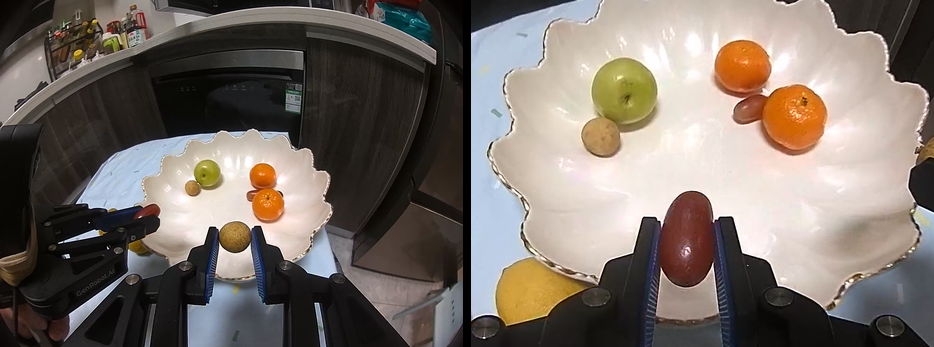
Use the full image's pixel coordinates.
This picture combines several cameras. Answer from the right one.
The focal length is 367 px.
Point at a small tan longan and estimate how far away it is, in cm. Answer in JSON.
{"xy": [602, 137], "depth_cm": 24.4}
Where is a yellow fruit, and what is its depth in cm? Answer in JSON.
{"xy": [529, 290], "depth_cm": 15.4}
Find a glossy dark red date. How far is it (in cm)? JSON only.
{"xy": [687, 245], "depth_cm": 10.8}
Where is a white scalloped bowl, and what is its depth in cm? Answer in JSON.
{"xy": [845, 206], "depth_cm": 22.4}
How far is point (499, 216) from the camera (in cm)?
22.9
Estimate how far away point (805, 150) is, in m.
0.263
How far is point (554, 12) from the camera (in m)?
0.382
